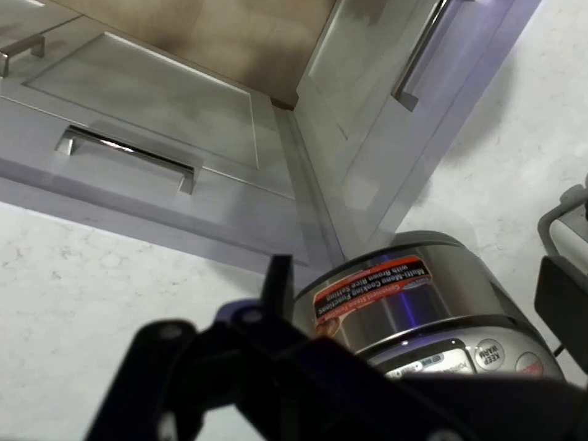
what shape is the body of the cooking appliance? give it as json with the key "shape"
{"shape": "rounded"}
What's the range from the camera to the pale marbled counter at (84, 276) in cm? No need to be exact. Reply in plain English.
42 cm or so.
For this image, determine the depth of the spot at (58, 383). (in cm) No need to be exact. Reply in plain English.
Close to 48 cm.
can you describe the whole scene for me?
it's a kitchen corner seen at an odd angle, with pale grey cabinets meeting in the corner and a white marbled surface on either side. a shiny metal cooker with a red and black label sits near the corner, and dark, blurry gripper parts cover the bottom of the view.
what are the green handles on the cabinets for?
they're silver, for pulling the cabinets open
